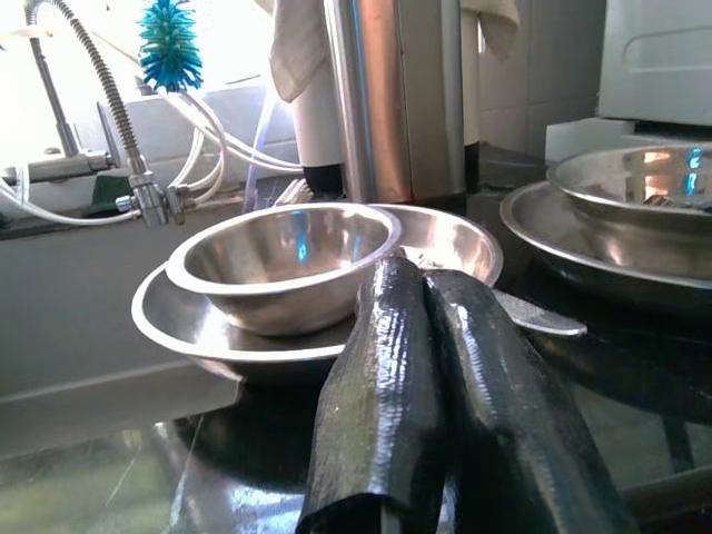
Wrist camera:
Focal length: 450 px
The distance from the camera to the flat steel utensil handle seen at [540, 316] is 5.7 inches.
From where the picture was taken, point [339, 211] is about 10.8 inches away.
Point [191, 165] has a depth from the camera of 22.5 inches.
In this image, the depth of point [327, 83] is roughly 17.9 inches.
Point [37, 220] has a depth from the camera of 21.8 inches.
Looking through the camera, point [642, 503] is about 5.1 inches away.
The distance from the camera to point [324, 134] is 18.9 inches.
